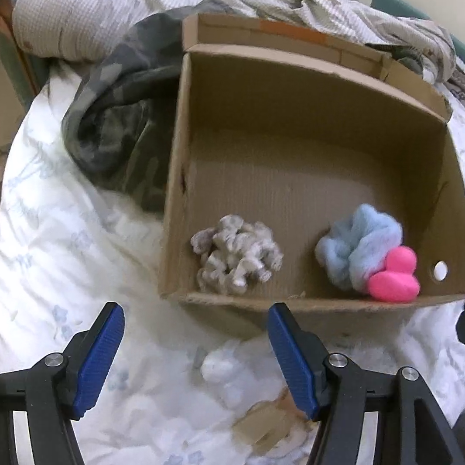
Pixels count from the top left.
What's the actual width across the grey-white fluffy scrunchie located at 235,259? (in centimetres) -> 7.4 cm.
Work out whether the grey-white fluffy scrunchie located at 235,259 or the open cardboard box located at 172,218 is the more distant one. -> The grey-white fluffy scrunchie.
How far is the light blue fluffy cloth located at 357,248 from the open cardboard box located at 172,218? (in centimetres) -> 15.3 cm.
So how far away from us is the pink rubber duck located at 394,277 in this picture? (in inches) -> 6.1 in.
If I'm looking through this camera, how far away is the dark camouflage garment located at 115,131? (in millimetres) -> 249 mm.
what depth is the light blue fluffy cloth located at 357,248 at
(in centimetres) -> 19.2 cm.
